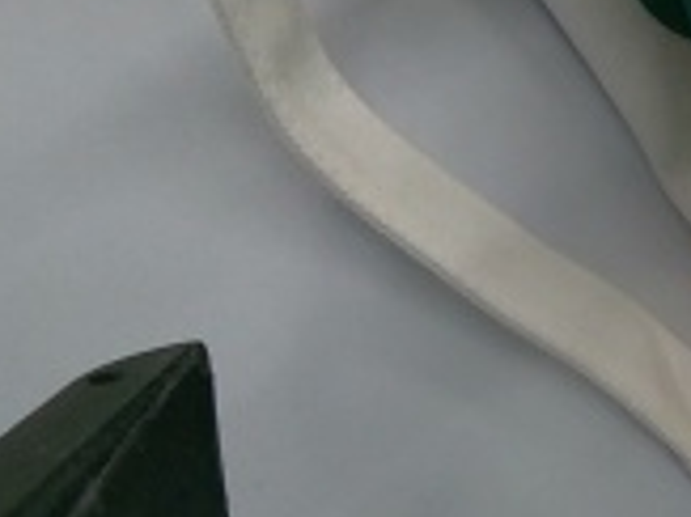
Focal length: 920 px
Query: is point (413, 480) more distant from the lens than point (515, 27)
A. Yes
B. No
Result: B. No
Query: depth of point (387, 222)
A. 17.7 cm
B. 8.9 cm
Result: A. 17.7 cm
Query: If I'm looking through this camera, how far away is point (671, 425)?
A. 29.6 cm
B. 17.3 cm
Result: B. 17.3 cm
Query: Distance between point (387, 222) and point (680, 472) please
A. 4.5 cm
B. 13.0 cm
C. 22.1 cm
D. 7.6 cm
Result: D. 7.6 cm
Query: Looking at this photo, what's the depth of point (680, 472)?
A. 17.3 cm
B. 8.7 cm
Result: A. 17.3 cm
